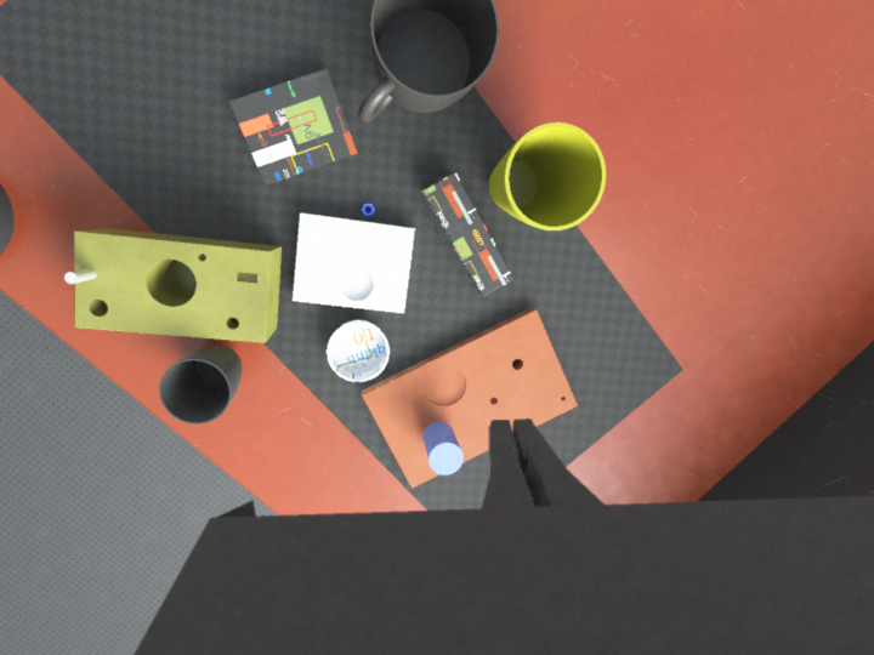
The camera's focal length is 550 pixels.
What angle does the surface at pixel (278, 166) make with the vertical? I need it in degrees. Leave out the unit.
79

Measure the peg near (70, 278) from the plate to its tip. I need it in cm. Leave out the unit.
3

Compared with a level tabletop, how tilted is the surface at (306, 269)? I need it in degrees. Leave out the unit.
0

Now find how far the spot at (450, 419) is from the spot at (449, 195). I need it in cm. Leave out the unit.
20

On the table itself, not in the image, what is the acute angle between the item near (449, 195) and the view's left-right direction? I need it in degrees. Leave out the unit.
60

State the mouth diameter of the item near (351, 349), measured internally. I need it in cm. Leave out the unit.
5

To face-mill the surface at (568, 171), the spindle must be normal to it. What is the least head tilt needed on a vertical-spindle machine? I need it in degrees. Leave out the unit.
83

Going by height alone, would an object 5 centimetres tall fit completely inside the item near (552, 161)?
Yes.

